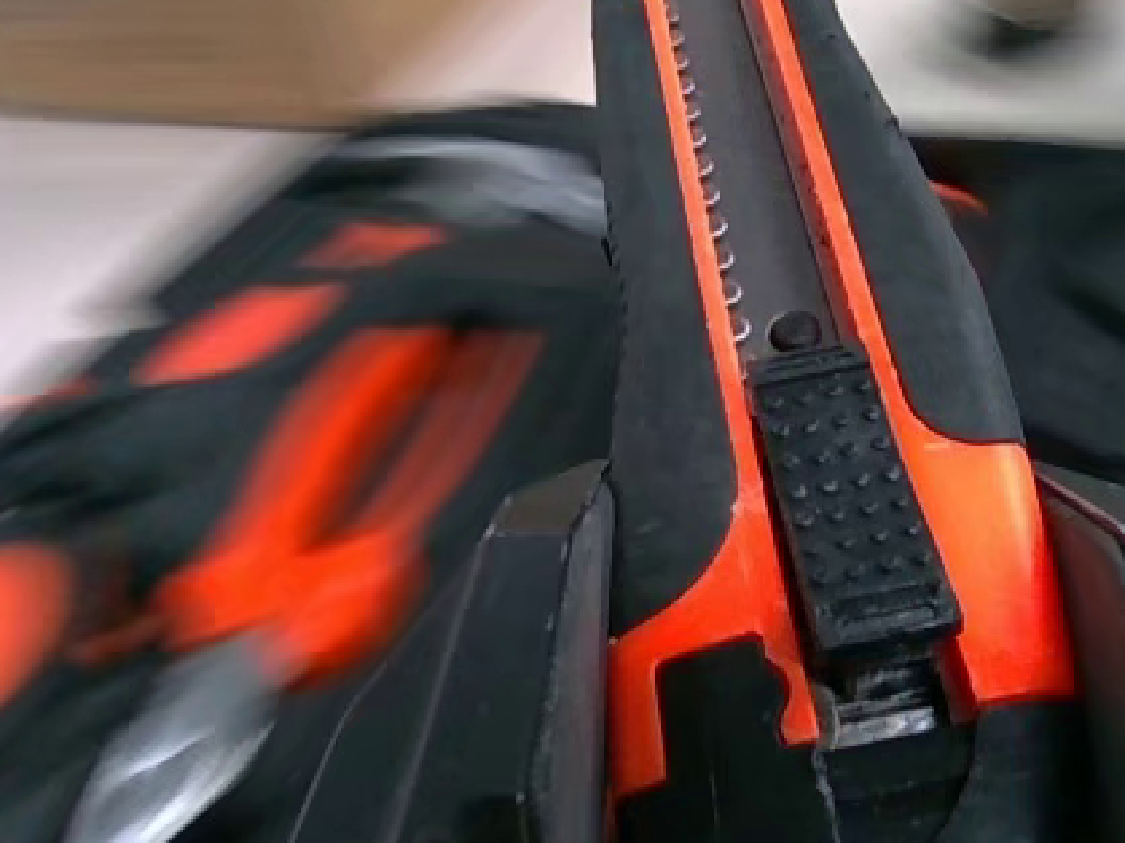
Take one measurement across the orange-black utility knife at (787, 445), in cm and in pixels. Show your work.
Real size: about 3.6 cm
Edge pixels: (614, 449), (1022, 440)
Size in pixels = sqrt((1022 - 614)^2 + (449 - 440)^2) = 408 px
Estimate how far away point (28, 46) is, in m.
0.396
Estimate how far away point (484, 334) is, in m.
0.234
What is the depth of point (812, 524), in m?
0.087
